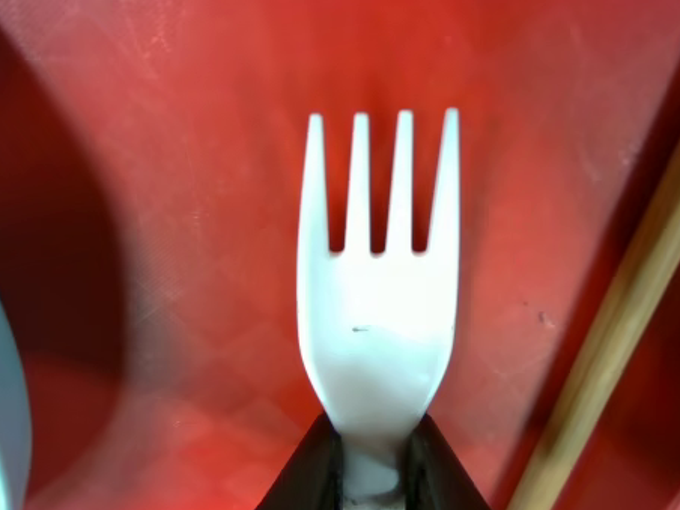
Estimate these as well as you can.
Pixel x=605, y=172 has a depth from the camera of 3 inches.
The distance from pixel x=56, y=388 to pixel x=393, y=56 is 3 inches.
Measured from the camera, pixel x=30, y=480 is 4 inches away.
